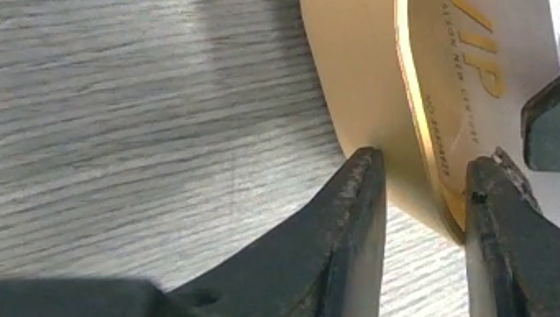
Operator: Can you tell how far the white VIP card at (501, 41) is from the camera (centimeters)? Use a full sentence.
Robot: The white VIP card at (501, 41) is at a depth of 13.5 centimetres.
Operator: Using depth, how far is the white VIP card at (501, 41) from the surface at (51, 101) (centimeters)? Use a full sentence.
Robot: As the crow flies, the white VIP card at (501, 41) to the surface at (51, 101) is 8.5 centimetres.
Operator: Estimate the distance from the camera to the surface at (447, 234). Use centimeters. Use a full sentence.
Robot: From where the picture was taken, the surface at (447, 234) is about 13.7 centimetres away.
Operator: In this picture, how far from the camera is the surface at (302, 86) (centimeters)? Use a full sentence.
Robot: The distance from the camera to the surface at (302, 86) is 16.3 centimetres.
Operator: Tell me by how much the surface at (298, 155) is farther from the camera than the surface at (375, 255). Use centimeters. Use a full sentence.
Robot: The extra depth of the surface at (298, 155) over the surface at (375, 255) is 5.0 centimetres.
